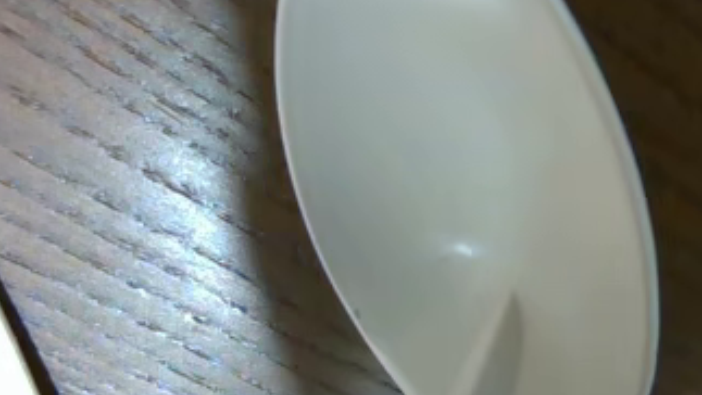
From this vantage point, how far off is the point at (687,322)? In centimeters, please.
7.6 centimeters
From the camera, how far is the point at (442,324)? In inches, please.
3.1 inches
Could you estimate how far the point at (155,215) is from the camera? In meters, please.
0.082 meters
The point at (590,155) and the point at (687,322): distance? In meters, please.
0.027 meters
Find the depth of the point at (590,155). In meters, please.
0.066 meters
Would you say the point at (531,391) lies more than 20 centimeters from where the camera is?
no
